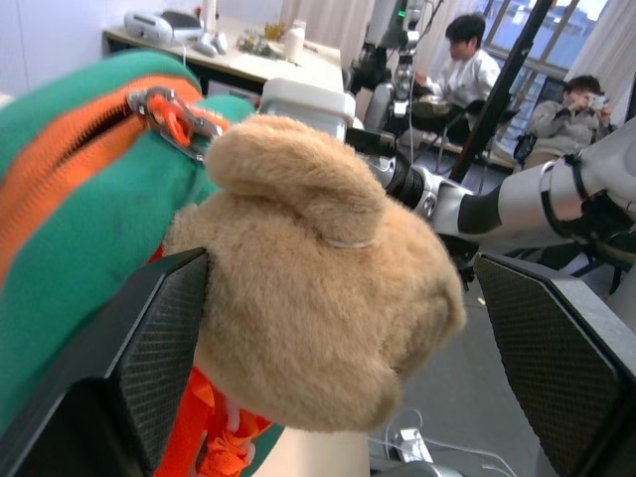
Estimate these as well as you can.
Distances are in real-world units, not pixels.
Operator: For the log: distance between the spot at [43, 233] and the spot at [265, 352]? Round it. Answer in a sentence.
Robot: A straight line from the spot at [43, 233] to the spot at [265, 352] would be 6 cm long.
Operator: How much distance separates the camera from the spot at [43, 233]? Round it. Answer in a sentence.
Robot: The estimated depth of the spot at [43, 233] from the camera is 9 cm.
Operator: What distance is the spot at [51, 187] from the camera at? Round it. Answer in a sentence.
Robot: Judging by eye, the spot at [51, 187] is 10 cm from the camera.
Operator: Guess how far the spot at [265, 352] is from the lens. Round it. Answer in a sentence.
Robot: The distance between the lens and the spot at [265, 352] is 9 cm.
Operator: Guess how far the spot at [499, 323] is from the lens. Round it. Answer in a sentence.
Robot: The camera's distance to the spot at [499, 323] comes out to 9 cm.
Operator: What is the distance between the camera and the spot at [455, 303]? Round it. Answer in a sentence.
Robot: The camera is separated from the spot at [455, 303] by 11 cm.
